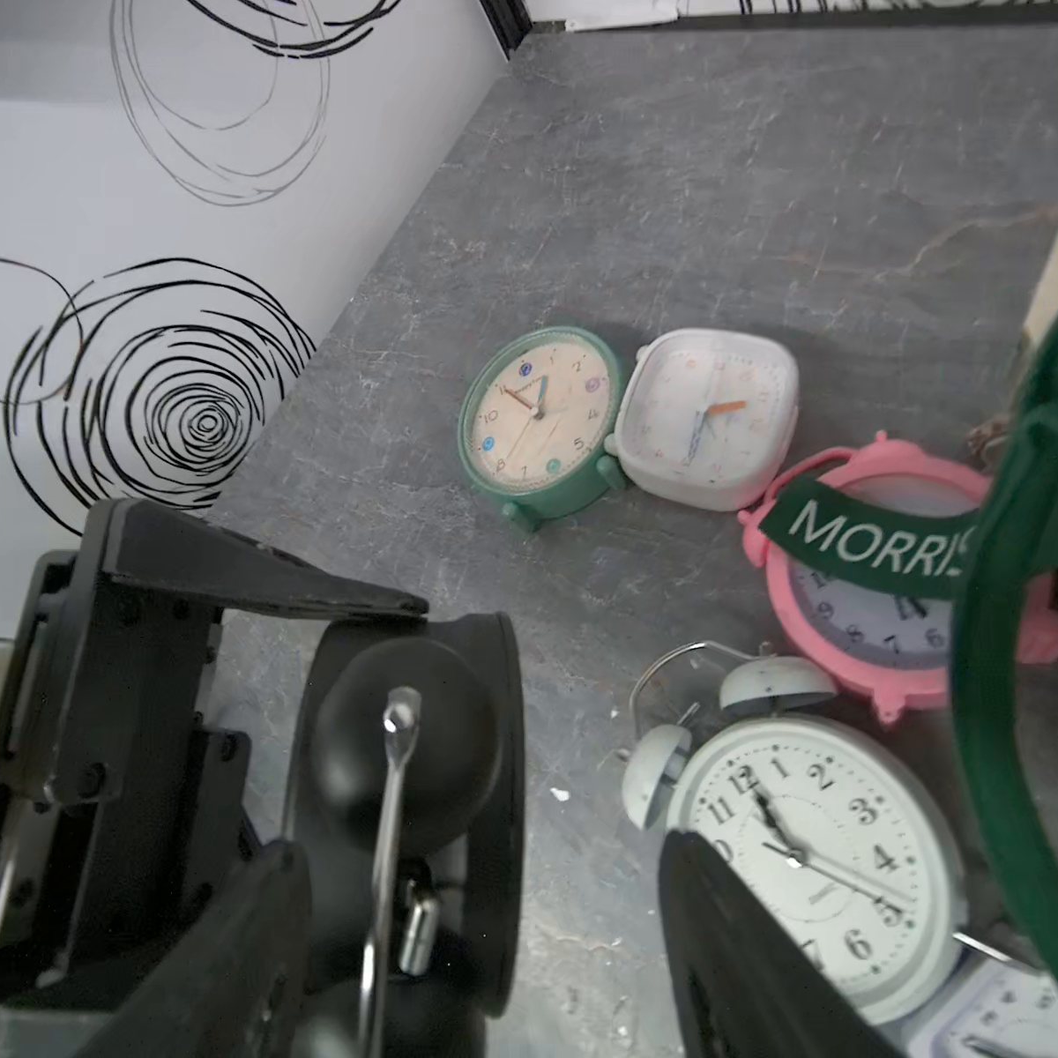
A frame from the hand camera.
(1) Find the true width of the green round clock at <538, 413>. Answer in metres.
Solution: 0.121 metres, roughly.
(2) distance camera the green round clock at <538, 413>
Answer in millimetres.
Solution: It's about 406 millimetres away.
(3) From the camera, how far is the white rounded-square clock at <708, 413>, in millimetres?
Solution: 340 millimetres from the camera.
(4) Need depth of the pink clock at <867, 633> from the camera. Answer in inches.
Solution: 10.7 inches.
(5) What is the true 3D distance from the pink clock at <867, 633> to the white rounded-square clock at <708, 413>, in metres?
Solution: My estimate is 0.135 metres.
